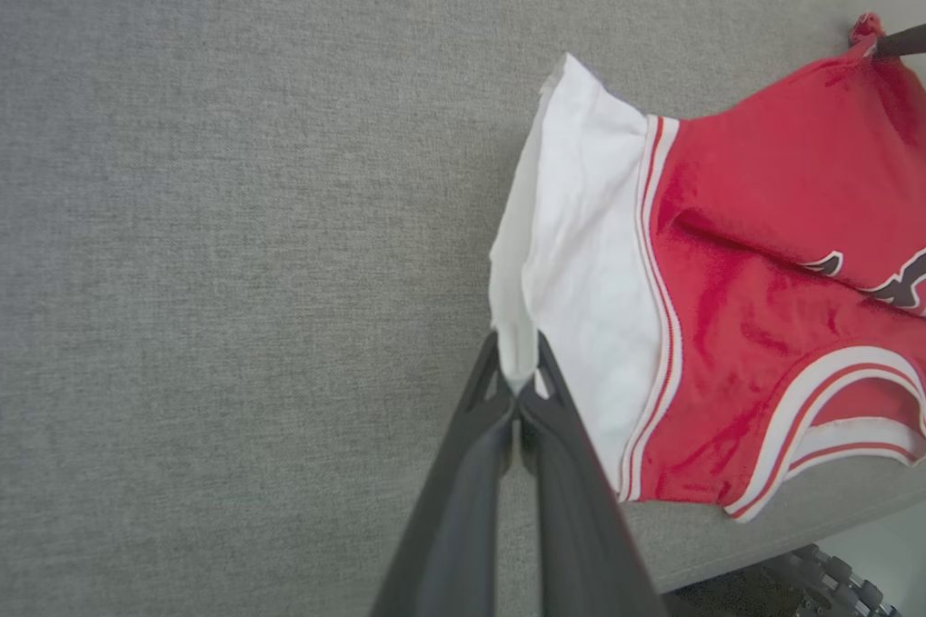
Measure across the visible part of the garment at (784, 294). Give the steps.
True size ≈ 21.0 cm
Endpoints: (769, 87), (797, 473)
Apparent size = √((797 - 769)² + (473 - 87)²) = 387 px
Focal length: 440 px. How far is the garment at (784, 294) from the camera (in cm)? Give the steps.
Distance = focal length · true size / apparent size = 440 · 21.0 / 387 = 23.9 cm
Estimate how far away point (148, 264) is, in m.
0.14
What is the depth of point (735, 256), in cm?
21.3
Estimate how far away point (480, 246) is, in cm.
18.0
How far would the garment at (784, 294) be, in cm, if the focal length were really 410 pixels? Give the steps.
Distance = focal length · true size / apparent size = 410 · 21.0 / 387 = 22.2 cm
